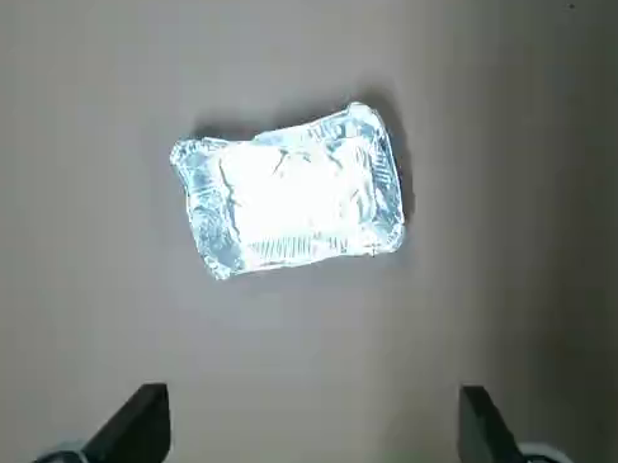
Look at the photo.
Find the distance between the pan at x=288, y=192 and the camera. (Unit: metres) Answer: About 0.547 metres
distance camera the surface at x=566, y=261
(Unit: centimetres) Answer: About 54.3 centimetres
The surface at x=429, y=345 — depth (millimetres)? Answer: About 589 millimetres
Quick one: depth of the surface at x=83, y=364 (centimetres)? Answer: About 64.7 centimetres
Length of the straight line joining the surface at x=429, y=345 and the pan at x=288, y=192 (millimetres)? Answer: About 252 millimetres
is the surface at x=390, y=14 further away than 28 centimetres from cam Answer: Yes
